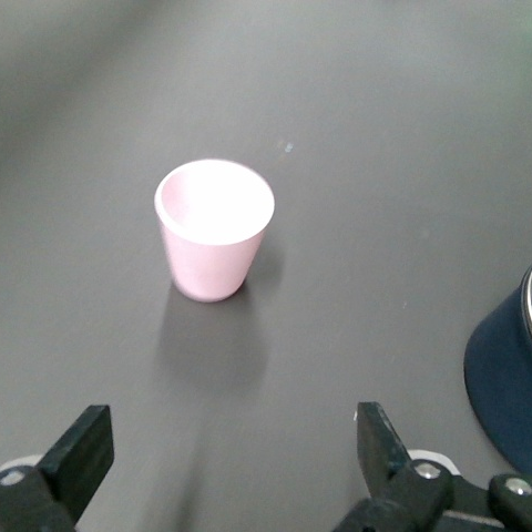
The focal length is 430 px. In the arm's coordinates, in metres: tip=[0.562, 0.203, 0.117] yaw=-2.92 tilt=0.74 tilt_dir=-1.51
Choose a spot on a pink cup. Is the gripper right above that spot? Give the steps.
Pink cup: pixel (213, 228)
Spot straight below the gripper: (222, 488)
Gap right in the image ≈ -0.016 m
Gap up in the image ≈ 0.172 m
Image right, in the arm's axes = (cos(yaw), sin(yaw)) = (cos(-2.92), sin(-2.92)) = (-0.976, -0.220)
Image up, in the arm's axes = (-sin(yaw), cos(yaw)) = (0.220, -0.976)
Move = gap right × image right + gap up × image up = -0.016 × (-0.976, -0.220) + 0.172 × (0.220, -0.976) = (0.053, -0.164) m
Target = tip + move = (0.562, 0.203) + (0.053, -0.164) = (0.615, 0.039) m
Distance to move = √(0.053² + (-0.164)²) = 0.172 m
Lined up (within 0.02 m)? 0.172 ≥ 0.02, so no
